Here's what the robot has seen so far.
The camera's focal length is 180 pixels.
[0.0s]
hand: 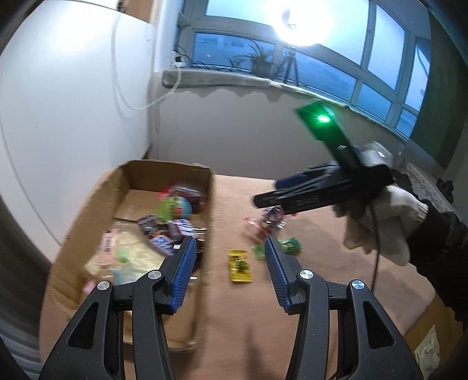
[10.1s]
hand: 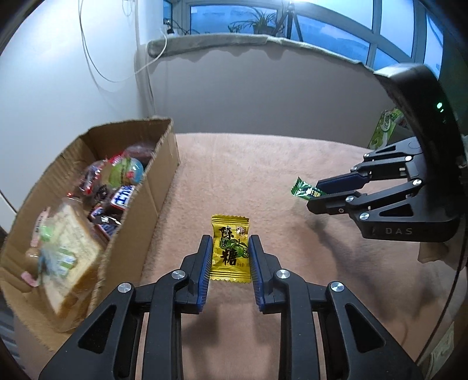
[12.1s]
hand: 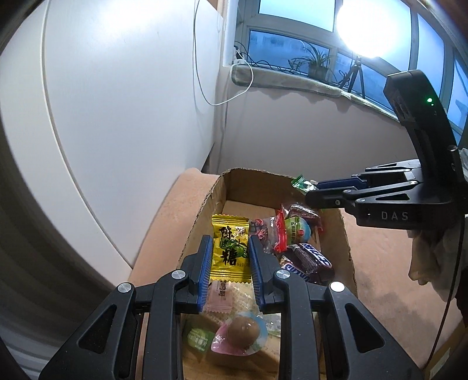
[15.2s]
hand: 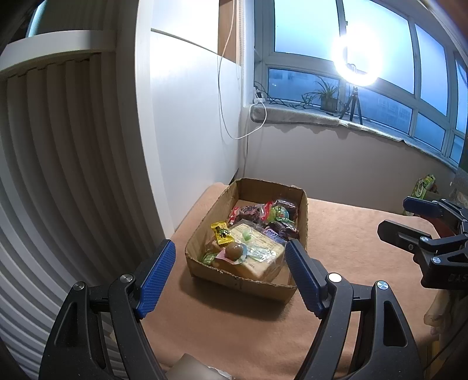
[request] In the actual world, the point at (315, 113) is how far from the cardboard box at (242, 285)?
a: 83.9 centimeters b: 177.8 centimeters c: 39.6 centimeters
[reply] a
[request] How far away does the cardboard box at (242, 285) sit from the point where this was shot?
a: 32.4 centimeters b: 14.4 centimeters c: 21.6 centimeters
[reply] c
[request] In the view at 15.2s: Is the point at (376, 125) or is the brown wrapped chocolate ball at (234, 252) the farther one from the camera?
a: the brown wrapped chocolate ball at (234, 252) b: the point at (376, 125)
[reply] b
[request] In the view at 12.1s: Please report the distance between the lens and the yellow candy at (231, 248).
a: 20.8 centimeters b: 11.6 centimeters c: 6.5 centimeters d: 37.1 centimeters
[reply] b
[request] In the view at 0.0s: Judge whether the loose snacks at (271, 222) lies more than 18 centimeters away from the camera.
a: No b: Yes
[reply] b
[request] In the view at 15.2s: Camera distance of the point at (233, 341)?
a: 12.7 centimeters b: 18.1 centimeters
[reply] b
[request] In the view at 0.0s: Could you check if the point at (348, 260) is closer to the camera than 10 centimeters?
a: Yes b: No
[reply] b
